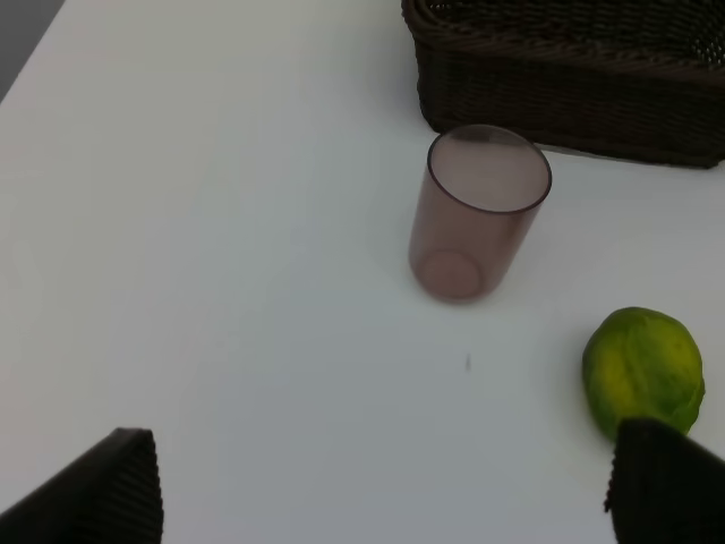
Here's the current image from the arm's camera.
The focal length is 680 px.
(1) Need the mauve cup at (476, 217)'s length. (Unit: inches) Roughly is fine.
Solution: 4 inches
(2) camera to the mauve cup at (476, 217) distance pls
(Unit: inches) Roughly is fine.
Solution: 14 inches
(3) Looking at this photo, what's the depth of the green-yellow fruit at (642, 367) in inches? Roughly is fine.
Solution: 14 inches
